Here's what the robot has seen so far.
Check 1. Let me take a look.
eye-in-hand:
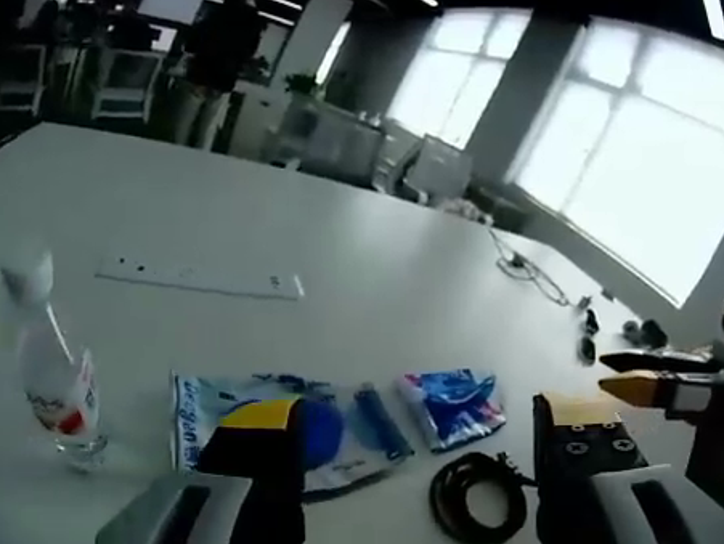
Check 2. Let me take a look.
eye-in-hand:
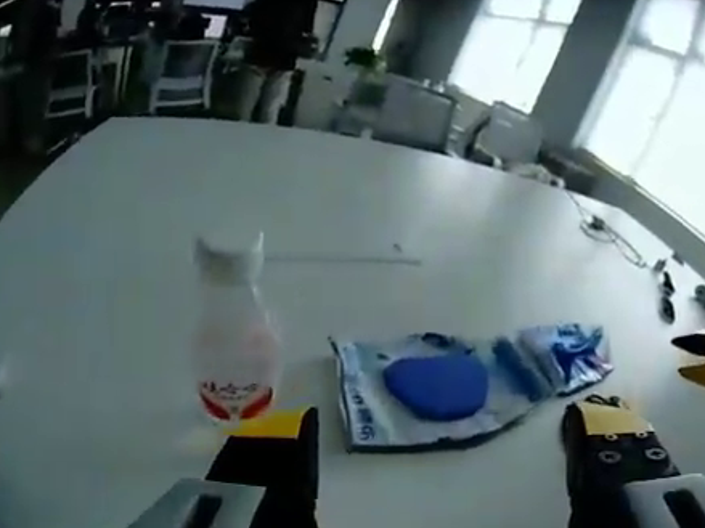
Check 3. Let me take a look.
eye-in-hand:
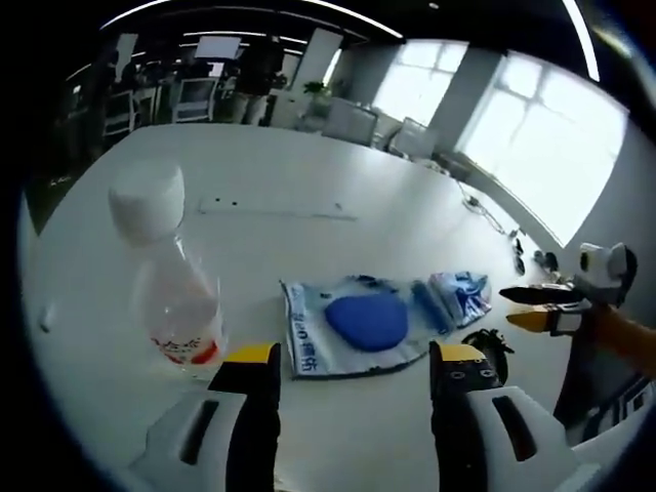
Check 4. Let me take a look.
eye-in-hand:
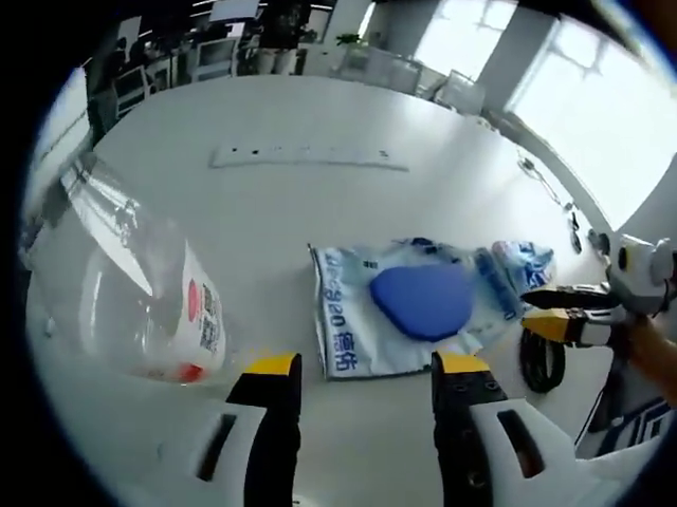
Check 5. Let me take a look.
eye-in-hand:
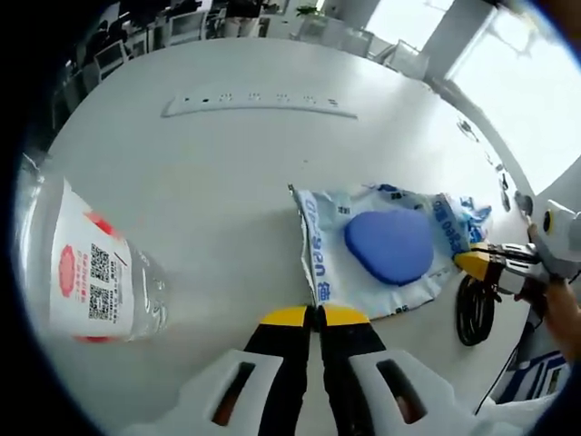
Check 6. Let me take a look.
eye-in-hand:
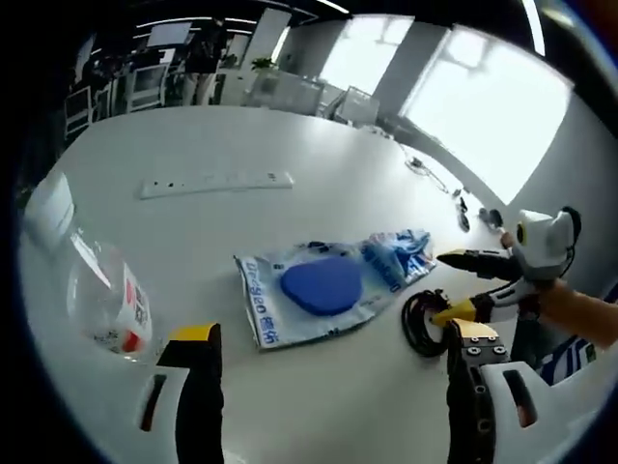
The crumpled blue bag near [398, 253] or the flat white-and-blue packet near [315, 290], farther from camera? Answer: the crumpled blue bag
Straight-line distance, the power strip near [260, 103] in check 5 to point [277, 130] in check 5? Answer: around 6.9 centimetres
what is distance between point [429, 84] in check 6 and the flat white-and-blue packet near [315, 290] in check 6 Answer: around 280.5 centimetres
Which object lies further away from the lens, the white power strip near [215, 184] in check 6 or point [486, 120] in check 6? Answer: point [486, 120] in check 6
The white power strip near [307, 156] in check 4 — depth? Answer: around 27.8 centimetres
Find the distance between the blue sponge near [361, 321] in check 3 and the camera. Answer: around 23.9 centimetres
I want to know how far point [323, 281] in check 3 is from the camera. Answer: around 27.8 centimetres
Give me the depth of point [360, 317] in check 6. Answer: around 22.8 centimetres
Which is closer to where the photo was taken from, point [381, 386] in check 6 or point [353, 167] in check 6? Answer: point [381, 386] in check 6
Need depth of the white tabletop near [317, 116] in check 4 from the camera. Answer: around 36.6 centimetres
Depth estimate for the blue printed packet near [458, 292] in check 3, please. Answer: around 30.8 centimetres
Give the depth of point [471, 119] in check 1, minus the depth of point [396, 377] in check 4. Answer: 287.4 centimetres
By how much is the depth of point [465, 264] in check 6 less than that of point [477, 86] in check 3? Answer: 148.6 centimetres
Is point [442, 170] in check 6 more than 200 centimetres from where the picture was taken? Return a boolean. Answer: false
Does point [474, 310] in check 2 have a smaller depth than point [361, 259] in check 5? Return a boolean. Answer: false
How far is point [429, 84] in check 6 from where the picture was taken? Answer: around 178.3 centimetres
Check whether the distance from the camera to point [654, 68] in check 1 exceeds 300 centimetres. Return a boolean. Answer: false
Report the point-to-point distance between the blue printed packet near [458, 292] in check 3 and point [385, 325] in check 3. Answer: around 14.4 centimetres
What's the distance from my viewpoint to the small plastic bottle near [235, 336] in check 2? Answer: around 15.6 centimetres
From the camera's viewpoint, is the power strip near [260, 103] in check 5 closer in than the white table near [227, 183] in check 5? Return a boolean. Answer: false
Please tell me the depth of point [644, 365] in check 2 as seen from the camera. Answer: around 38.9 centimetres
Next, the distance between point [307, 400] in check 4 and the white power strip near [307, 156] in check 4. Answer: around 28.3 centimetres
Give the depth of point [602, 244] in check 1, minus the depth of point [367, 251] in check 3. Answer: 150.3 centimetres
